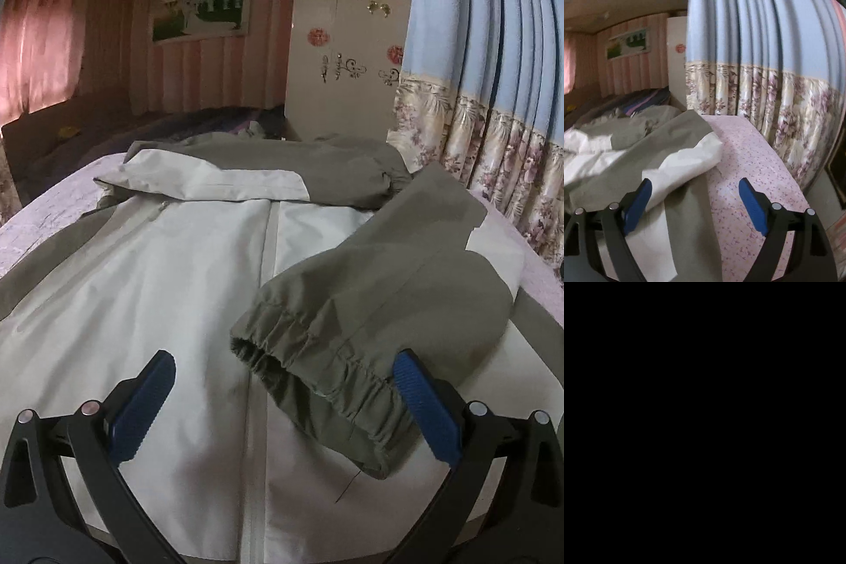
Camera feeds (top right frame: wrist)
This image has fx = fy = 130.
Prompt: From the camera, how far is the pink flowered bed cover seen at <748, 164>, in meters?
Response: 0.287 meters

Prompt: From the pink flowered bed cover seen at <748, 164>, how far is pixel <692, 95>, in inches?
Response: 17.4 inches

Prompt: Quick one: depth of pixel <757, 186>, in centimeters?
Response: 23.0 centimeters

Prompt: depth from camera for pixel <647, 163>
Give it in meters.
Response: 0.236 meters

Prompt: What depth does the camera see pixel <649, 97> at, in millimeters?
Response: 1956 millimeters

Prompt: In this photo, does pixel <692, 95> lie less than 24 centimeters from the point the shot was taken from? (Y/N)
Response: N

